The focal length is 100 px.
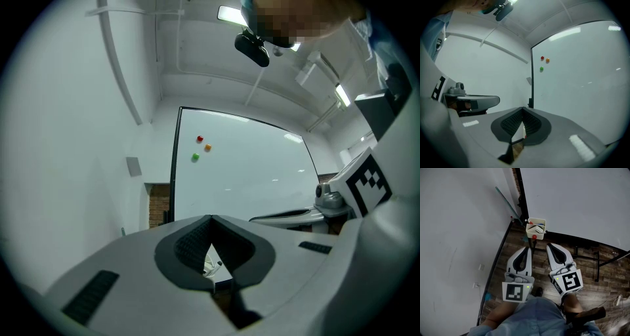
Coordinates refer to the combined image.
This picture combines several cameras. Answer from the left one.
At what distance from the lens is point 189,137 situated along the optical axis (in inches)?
18.00

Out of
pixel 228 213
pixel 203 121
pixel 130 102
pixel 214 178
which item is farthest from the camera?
pixel 130 102

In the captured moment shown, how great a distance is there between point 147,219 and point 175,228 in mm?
1221

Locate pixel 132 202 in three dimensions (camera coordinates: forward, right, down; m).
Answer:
(0.829, -0.783, 0.346)

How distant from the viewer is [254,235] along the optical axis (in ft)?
0.18

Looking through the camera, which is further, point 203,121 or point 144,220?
point 144,220

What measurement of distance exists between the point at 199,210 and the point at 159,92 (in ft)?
6.50

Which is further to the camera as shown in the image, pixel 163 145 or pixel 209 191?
pixel 163 145

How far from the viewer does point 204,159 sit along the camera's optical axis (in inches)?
17.01

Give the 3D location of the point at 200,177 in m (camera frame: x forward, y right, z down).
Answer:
(0.398, -0.039, 0.037)

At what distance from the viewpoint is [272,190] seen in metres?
0.45

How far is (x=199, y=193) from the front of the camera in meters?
0.37

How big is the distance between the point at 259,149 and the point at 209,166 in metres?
0.32

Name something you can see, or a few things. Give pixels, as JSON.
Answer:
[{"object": "box", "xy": [211, 266]}]

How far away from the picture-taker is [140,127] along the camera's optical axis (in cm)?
102.4

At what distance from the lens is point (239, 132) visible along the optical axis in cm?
54.6

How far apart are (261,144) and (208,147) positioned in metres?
0.35

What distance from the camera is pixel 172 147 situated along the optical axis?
1.18 meters
